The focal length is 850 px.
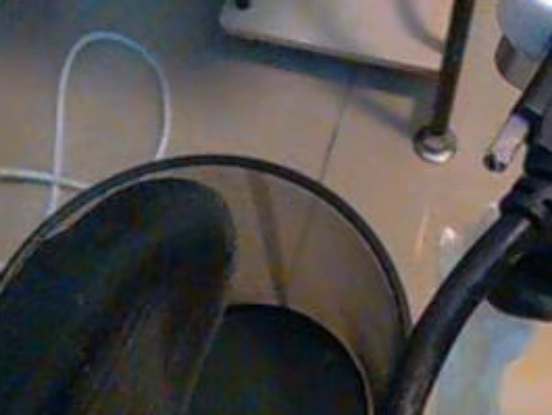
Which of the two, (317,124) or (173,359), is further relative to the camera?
(317,124)

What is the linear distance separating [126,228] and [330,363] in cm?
70.8

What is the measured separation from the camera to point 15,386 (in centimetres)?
6.7

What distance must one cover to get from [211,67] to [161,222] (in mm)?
834

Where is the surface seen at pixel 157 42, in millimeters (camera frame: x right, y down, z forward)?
(-124, -175, 910)

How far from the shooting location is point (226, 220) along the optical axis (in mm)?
104

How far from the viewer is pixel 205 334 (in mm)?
101

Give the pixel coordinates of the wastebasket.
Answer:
(321, 286)

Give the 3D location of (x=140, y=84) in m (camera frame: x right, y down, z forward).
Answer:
(-0.140, -0.130, 0.910)

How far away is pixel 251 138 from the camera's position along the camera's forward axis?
0.873m

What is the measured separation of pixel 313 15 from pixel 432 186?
0.711 ft

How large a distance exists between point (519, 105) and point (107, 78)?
0.823 metres

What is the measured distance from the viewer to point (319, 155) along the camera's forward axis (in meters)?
0.858

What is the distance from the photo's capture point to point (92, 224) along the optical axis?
0.280 ft

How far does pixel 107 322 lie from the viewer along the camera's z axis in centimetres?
7.3

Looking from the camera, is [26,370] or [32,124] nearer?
[26,370]

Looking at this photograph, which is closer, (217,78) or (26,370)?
(26,370)

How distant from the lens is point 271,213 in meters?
0.616
